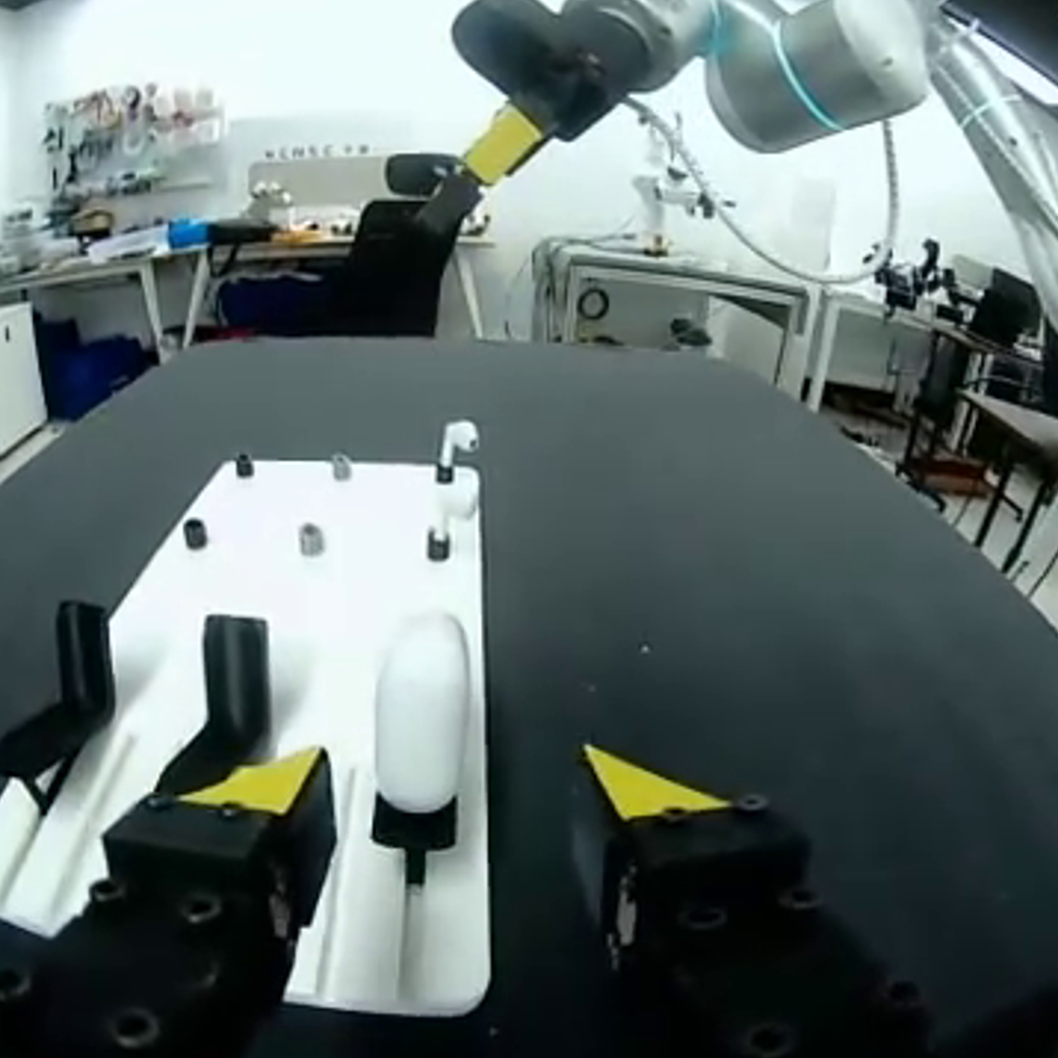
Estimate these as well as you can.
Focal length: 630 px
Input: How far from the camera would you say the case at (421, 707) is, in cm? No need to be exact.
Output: Roughly 14 cm from the viewpoint.
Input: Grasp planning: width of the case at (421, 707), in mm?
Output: About 23 mm, judging by the image.
